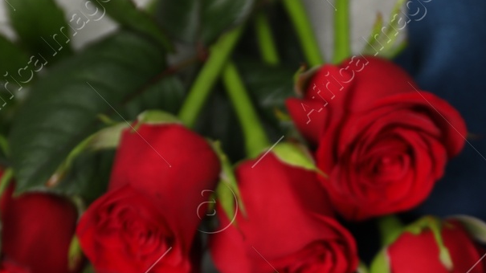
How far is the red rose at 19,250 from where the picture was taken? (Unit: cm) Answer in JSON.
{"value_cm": 55.1}

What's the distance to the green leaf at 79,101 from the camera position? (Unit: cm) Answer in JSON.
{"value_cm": 55.9}

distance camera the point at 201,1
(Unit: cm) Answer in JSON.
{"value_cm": 59.2}

